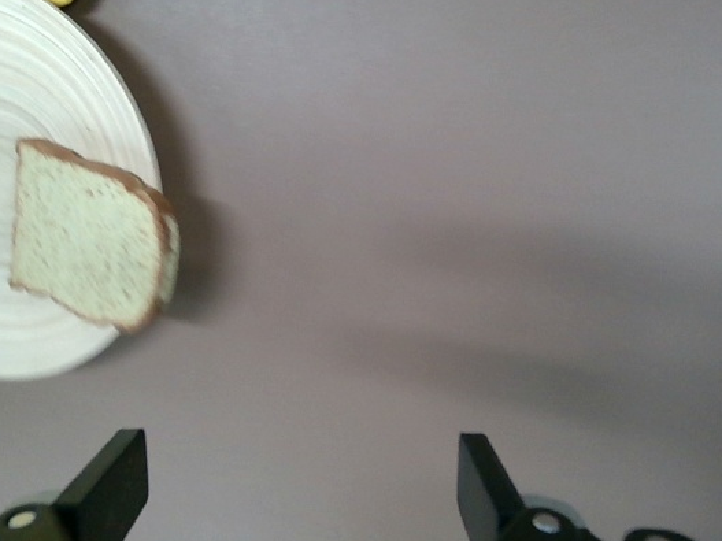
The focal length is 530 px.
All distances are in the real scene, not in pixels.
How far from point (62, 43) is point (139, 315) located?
189 millimetres

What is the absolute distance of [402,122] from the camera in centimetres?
35.7

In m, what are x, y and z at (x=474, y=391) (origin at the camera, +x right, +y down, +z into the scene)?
(0.084, 0.089, 0.400)

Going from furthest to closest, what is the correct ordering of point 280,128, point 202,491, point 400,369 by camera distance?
point 202,491 > point 400,369 > point 280,128

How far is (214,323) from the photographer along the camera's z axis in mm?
416

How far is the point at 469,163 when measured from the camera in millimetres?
358

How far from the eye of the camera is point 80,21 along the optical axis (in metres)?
0.368

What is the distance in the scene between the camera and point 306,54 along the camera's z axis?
354 millimetres

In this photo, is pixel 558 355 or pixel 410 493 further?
pixel 410 493

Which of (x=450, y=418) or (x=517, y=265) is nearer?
(x=517, y=265)

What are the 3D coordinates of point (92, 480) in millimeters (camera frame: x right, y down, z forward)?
(-62, 48, 120)

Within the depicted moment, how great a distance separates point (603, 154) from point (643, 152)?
24mm

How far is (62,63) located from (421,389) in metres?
0.345

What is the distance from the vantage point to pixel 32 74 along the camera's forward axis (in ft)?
1.184

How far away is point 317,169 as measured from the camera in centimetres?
37.3

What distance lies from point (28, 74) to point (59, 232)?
11.5cm

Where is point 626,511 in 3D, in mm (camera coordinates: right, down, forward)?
(199, 181, 409)

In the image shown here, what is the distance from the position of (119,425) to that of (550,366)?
0.356 m

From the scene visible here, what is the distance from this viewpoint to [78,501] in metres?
0.113

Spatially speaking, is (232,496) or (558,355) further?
(232,496)

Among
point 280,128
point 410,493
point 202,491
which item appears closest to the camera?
point 280,128

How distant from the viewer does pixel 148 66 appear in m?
0.370

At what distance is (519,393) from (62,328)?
1.153 feet
